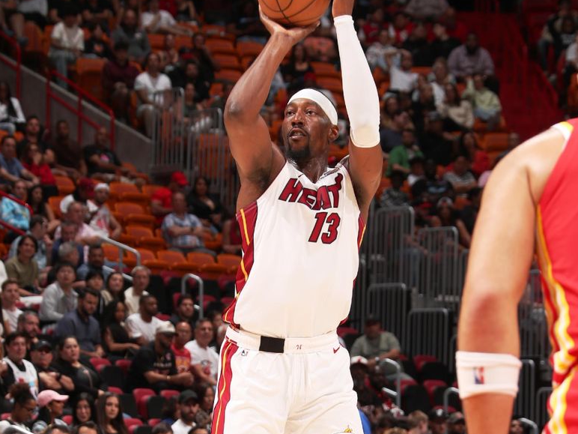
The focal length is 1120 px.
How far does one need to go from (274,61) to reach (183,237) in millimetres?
10591

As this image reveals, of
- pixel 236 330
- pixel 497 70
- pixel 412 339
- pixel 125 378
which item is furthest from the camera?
pixel 497 70

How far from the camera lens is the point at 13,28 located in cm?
1800

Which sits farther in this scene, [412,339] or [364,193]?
[412,339]

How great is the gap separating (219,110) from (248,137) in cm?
1147

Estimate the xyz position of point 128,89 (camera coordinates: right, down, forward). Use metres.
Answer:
(-2.57, -2.04, 17.91)

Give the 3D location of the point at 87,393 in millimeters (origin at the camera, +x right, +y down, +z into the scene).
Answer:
(-1862, 1637, 10360)

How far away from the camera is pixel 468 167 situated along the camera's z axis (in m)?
18.2

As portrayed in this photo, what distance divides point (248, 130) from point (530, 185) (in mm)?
2833

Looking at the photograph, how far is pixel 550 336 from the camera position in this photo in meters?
2.43

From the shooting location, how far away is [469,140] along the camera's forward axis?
19.0 metres

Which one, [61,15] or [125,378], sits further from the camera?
[61,15]

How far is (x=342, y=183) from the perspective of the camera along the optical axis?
5429mm

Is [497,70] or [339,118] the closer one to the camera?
[339,118]

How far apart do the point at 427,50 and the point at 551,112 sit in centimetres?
266

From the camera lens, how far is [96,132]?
55.5ft

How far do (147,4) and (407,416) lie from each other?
10.8 m

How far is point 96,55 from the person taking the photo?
59.7 feet

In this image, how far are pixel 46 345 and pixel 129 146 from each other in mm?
7610

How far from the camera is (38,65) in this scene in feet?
58.8

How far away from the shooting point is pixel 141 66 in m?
18.4

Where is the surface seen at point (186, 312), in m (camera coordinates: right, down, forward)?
(-1.21, 1.12, 13.10)

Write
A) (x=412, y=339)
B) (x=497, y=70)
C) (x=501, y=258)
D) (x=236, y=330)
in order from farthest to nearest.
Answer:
(x=497, y=70), (x=412, y=339), (x=236, y=330), (x=501, y=258)
